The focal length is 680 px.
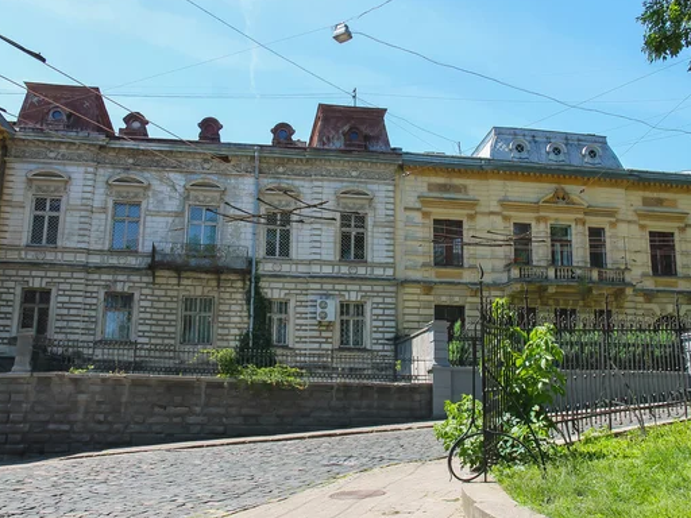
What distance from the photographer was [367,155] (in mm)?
28657

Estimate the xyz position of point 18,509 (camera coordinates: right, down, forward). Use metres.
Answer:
(-4.28, 3.28, 8.99)

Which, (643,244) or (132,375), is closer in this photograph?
(132,375)

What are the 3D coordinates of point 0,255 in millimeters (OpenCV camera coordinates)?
(-13172, -129, 26258)

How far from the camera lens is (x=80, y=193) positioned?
2705 cm

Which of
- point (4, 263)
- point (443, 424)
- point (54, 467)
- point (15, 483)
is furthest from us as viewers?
point (4, 263)

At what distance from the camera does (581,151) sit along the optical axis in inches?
1255

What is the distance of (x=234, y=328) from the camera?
26852mm

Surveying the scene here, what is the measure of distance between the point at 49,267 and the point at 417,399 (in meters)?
15.5

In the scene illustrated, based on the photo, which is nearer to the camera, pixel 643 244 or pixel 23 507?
pixel 23 507

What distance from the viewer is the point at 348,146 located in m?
29.8

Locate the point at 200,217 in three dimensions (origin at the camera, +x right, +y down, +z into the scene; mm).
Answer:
(-5889, -1672, 27829)

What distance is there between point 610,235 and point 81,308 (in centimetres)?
2212

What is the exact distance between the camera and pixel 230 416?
60.0 ft

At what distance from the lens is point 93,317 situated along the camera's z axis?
26327 mm

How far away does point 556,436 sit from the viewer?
36.8 feet

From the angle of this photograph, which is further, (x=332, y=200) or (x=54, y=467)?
(x=332, y=200)

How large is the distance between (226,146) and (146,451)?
50.0ft

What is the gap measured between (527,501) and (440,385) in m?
13.6

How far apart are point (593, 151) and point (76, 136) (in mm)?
22709

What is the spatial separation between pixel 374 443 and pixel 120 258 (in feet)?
51.3

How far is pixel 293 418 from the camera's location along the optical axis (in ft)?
60.8

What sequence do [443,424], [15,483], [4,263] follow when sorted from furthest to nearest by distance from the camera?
1. [4,263]
2. [15,483]
3. [443,424]
